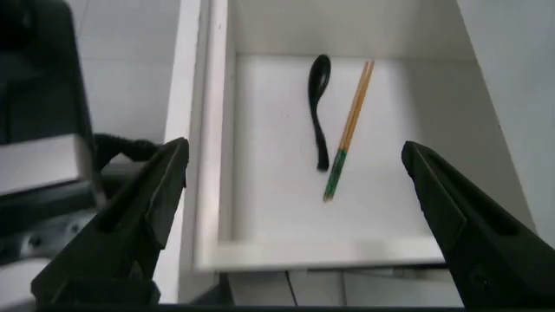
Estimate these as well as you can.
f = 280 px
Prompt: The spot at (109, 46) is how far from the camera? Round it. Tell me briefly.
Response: 114cm or so.

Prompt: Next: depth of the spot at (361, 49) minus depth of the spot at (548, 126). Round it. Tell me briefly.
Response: Approximately 24cm.

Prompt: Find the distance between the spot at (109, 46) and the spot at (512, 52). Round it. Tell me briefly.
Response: About 132cm apart.

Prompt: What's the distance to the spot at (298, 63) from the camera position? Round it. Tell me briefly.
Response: That's 43cm.

